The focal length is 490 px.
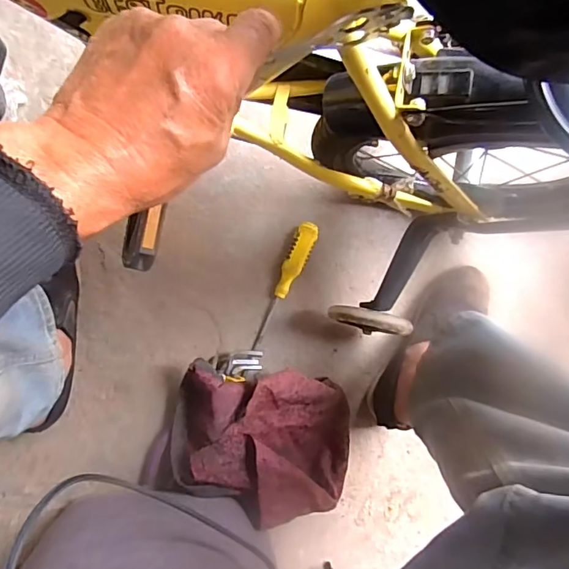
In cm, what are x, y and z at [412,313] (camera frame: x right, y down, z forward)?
(19.0, 4.3, 72.2)

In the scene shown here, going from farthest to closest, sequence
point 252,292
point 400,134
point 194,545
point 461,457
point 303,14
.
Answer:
point 252,292
point 194,545
point 461,457
point 400,134
point 303,14

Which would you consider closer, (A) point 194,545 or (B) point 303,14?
(B) point 303,14

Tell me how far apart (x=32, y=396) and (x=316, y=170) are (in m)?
0.365

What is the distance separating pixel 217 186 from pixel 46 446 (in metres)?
0.416

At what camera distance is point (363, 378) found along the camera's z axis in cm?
71.3

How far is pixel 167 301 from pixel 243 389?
0.161 metres

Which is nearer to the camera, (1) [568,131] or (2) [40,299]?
(1) [568,131]

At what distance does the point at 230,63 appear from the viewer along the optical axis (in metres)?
0.212

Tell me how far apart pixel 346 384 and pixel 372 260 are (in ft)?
0.606

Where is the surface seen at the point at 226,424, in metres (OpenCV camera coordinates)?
(-0.073, 0.178, 0.615)

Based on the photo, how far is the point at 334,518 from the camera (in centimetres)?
72.2

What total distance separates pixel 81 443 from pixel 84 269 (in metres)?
0.236

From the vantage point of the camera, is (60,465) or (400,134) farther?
(60,465)

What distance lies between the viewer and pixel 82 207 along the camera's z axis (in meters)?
0.203

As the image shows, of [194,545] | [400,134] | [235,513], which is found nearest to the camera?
[400,134]

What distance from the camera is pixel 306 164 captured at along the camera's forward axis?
478 mm

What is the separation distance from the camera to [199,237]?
2.179ft

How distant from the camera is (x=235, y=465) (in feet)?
2.032

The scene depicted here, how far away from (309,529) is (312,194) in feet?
1.606

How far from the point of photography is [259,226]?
2.209 ft

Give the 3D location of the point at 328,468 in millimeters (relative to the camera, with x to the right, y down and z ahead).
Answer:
(59, 248, 656)

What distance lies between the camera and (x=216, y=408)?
0.602 metres
